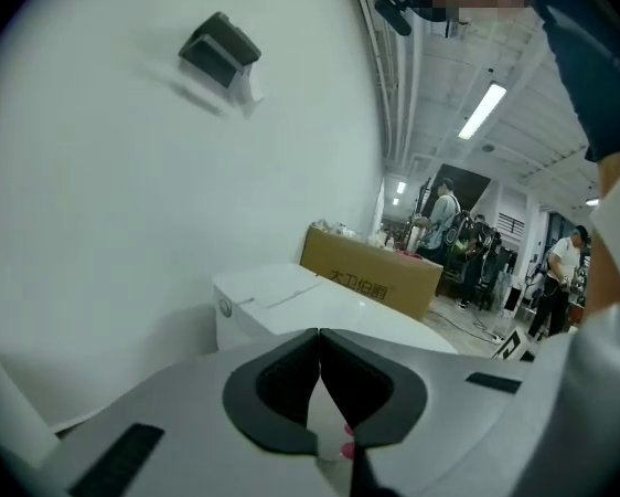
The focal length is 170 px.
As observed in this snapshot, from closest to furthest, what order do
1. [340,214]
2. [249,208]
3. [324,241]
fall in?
[249,208]
[324,241]
[340,214]

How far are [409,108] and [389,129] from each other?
0.579m

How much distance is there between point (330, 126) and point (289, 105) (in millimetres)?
432

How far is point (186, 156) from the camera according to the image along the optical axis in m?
0.319

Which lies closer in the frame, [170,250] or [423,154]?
[170,250]

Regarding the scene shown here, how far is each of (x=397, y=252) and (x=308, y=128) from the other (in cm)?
73.9

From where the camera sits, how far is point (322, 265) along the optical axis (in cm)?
94.2

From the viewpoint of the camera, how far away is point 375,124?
6.198ft

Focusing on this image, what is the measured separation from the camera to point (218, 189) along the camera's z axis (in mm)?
429

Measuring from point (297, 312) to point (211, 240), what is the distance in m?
0.322

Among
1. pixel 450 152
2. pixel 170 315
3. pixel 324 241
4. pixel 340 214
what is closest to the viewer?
pixel 170 315

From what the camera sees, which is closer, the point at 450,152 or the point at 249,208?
the point at 249,208

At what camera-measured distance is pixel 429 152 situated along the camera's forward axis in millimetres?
2370

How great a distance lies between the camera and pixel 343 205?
1.522 m

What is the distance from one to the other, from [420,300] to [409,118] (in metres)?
2.385

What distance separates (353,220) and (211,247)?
1.829 meters

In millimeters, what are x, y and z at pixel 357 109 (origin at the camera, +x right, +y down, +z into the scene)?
(416, -1240, 1196)

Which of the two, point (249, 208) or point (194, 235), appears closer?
point (194, 235)

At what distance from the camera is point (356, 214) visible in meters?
2.142

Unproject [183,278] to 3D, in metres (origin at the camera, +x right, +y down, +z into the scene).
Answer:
(-0.345, 0.084, 0.396)

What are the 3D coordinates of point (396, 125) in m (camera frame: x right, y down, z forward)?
(1.257, -1.819, 1.938)

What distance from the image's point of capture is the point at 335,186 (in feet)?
3.998

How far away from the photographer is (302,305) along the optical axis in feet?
1.281
